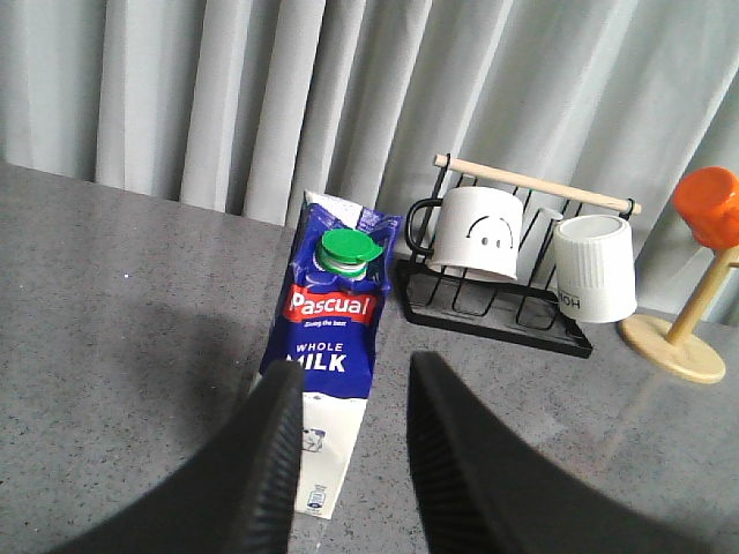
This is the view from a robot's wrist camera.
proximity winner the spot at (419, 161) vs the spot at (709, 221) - The spot at (709, 221)
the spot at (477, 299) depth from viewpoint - 723 millimetres
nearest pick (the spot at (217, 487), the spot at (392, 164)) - The spot at (217, 487)
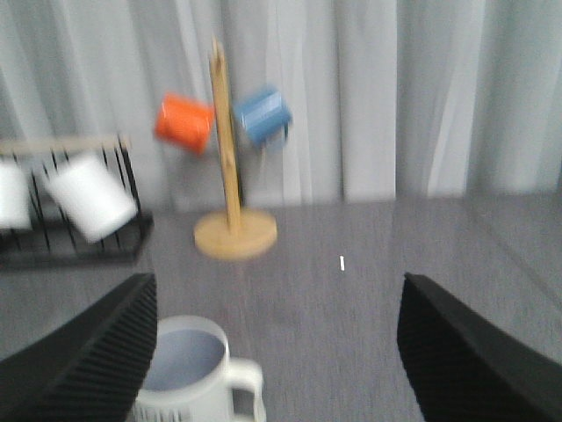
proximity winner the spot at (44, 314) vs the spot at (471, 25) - The spot at (44, 314)
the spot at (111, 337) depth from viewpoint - 87 millimetres
